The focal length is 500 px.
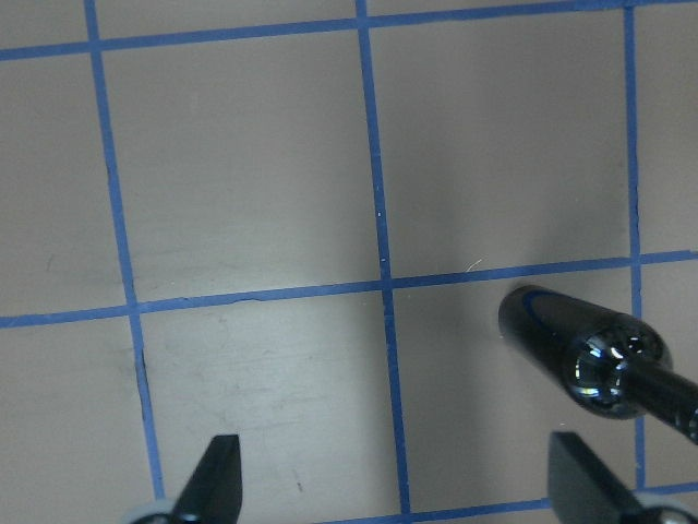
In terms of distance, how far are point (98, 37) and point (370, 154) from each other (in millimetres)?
264

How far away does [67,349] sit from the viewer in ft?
1.57

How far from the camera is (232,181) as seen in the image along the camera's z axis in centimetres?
46.6

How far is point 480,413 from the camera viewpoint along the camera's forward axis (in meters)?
0.50

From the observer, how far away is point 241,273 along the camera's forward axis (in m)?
0.48

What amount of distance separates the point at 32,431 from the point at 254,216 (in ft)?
0.99

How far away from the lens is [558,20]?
45.9cm

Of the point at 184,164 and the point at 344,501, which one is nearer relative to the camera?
the point at 184,164

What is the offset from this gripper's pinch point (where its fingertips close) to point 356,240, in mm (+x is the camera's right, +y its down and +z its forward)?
(-10, -78, 315)

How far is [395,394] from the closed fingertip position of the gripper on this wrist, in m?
0.34

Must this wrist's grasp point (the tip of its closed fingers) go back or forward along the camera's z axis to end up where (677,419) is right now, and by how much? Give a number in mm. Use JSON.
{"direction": "forward", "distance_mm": 116}

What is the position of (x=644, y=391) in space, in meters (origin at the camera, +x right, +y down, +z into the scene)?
(0.174, 0.078, 0.301)

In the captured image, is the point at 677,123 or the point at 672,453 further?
the point at 672,453

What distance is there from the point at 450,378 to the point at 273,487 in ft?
0.68

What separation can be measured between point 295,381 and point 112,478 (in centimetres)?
20.4

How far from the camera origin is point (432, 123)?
1.530 feet

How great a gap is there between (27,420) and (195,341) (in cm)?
18.2

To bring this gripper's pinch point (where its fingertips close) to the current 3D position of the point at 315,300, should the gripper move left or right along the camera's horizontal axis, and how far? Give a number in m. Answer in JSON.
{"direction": "left", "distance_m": 0.048}

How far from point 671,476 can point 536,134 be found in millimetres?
373

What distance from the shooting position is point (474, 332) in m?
0.49

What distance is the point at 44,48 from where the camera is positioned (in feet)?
1.47

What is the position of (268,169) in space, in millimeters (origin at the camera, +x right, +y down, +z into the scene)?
(-78, -84, 466)

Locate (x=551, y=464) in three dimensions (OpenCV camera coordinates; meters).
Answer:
(0.056, 0.058, 0.144)

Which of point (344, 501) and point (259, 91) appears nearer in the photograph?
point (259, 91)

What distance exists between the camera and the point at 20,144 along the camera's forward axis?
1.499ft
